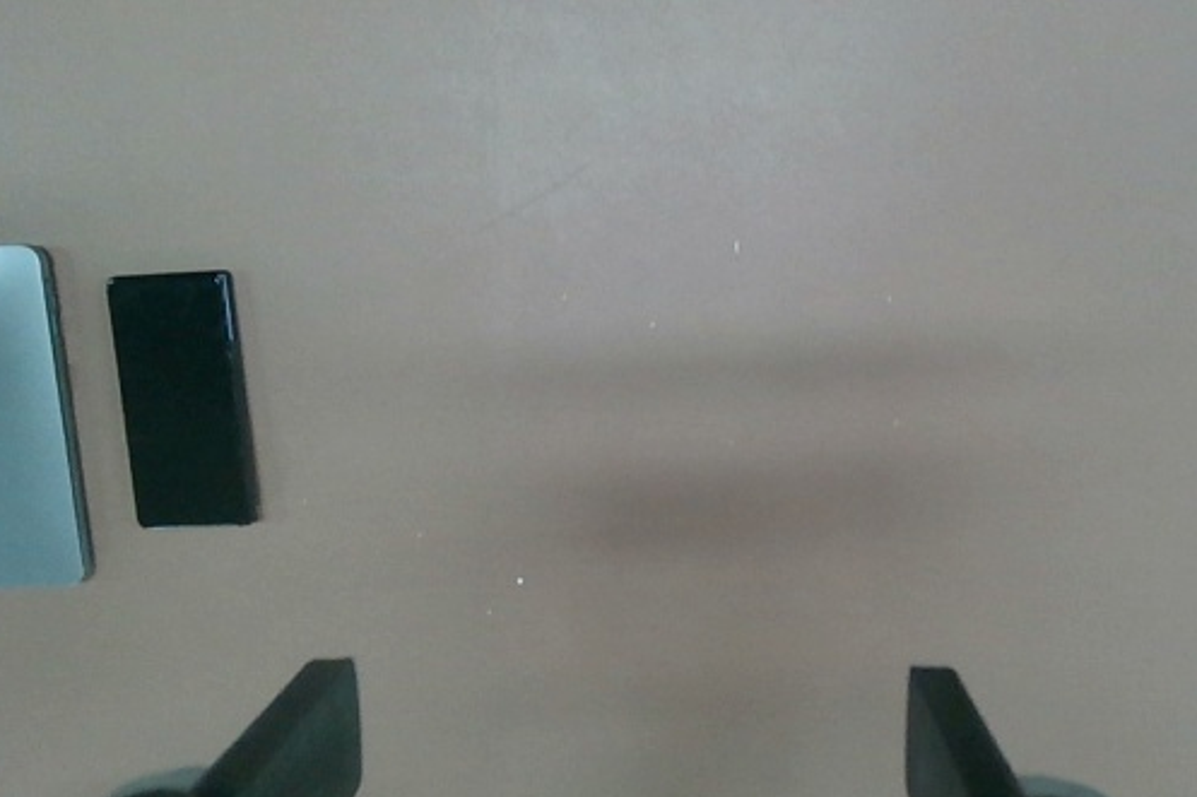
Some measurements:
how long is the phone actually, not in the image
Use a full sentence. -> The object referred to as the phone is roughly 15.5 centimetres long.
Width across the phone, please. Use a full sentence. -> Edge to edge, the phone spans 7.5 centimetres.
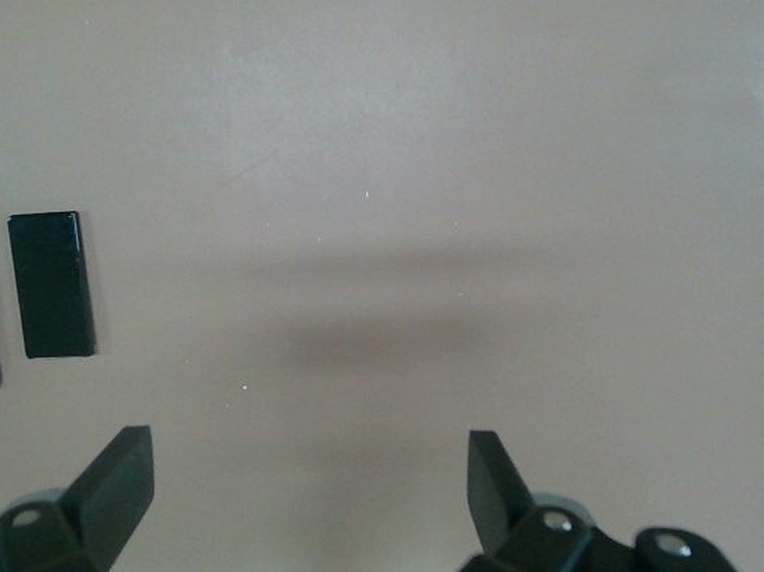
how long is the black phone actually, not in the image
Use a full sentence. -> The object referred to as the black phone is roughly 15.5 centimetres long.
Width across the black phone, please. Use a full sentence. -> Edge to edge, the black phone spans 7.6 centimetres.
